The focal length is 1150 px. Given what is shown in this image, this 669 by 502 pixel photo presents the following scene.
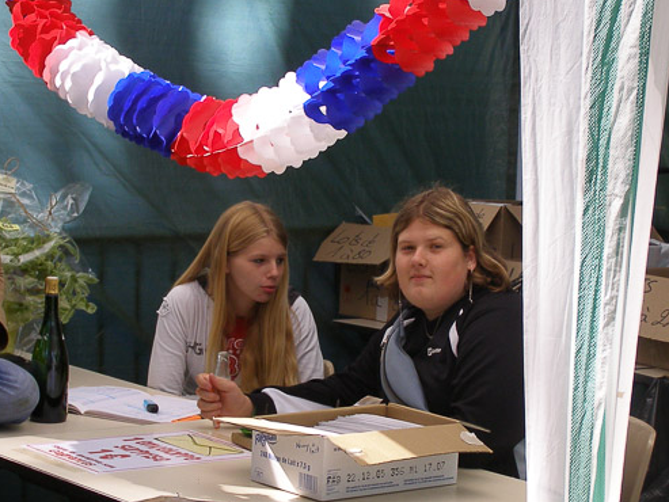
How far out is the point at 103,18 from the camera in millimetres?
4409

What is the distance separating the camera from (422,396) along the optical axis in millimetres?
2721

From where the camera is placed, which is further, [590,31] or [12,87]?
[12,87]

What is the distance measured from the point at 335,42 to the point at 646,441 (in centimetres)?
108

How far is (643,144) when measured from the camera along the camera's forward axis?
1314 mm

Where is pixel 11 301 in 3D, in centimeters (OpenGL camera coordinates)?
(-101, -16, -362)

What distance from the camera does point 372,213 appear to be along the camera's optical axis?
16.8ft

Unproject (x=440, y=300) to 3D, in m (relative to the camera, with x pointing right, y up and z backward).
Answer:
(0.25, -0.12, -2.77)

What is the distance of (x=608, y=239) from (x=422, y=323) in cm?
156

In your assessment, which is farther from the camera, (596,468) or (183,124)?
(183,124)

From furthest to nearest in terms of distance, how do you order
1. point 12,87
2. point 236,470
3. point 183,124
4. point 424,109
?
point 424,109 > point 12,87 > point 183,124 > point 236,470

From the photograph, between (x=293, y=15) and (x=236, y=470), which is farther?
(x=293, y=15)

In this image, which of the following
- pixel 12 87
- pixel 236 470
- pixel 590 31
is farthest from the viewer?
pixel 12 87

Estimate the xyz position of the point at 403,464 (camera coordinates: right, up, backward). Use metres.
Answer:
(0.13, -0.40, -2.13)

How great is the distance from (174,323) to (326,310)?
1.62 meters

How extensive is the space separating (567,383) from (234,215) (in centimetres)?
220

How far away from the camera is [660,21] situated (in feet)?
4.41

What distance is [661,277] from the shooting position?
13.0 feet

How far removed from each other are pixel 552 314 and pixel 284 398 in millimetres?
1499

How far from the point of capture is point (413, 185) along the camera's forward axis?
17.0 ft

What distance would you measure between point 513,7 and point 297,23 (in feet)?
3.29

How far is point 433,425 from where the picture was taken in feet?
7.42

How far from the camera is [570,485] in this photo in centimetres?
132
